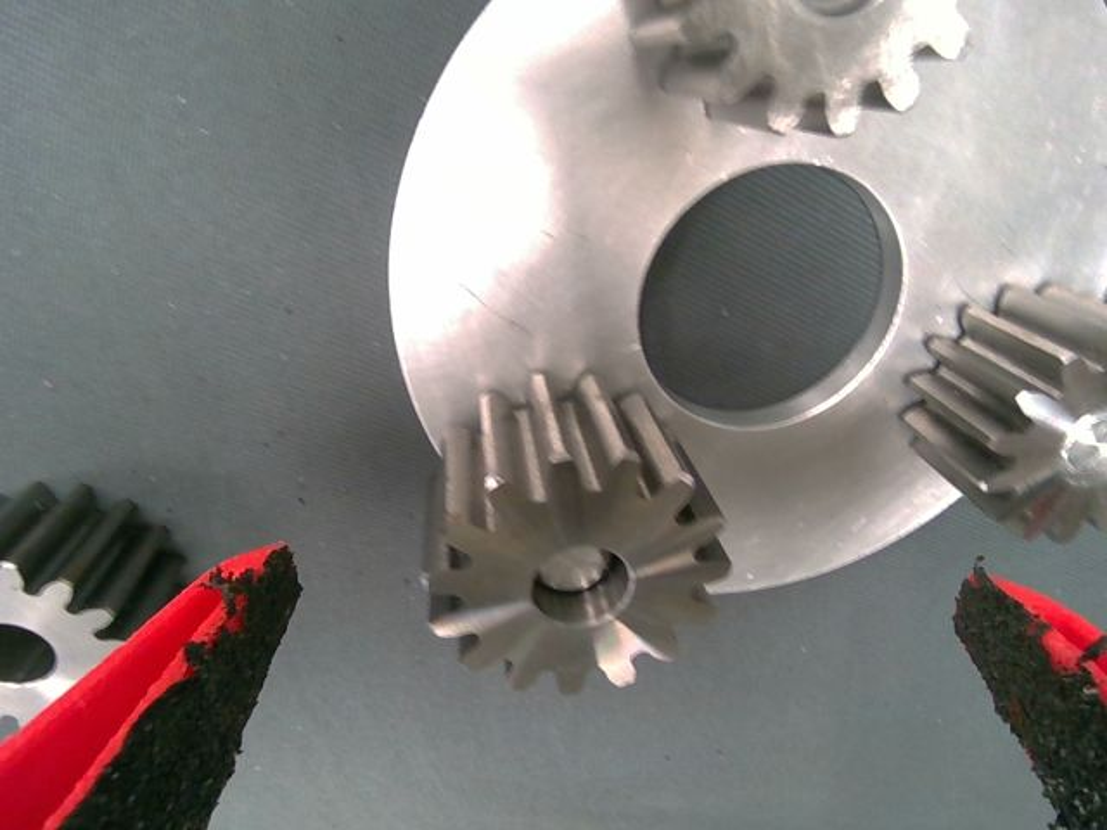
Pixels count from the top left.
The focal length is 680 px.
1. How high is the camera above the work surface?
The camera is at 123 millimetres.
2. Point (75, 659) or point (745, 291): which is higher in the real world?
Point (75, 659) is higher.
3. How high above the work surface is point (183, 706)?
It's 71 millimetres up.
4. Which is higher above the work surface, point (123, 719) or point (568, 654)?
It's point (123, 719).
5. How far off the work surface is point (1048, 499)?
It's 37 millimetres up.
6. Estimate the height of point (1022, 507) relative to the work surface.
It's 36 millimetres up.
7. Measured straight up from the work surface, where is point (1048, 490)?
It's 37 millimetres up.
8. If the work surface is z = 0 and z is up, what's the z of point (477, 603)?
It's 41 millimetres up.
